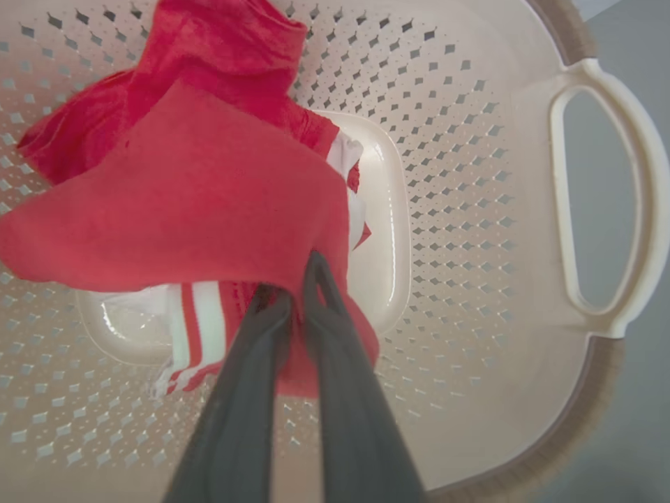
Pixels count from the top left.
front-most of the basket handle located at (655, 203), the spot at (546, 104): The basket handle located at (655, 203)
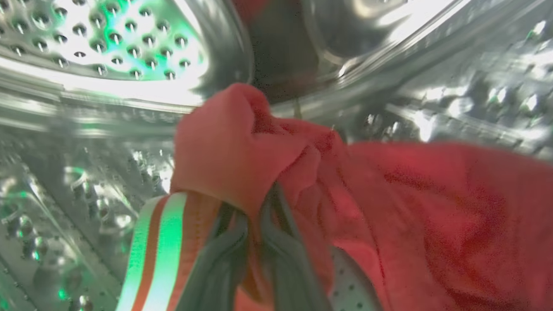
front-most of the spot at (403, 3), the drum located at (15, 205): The drum located at (15, 205)
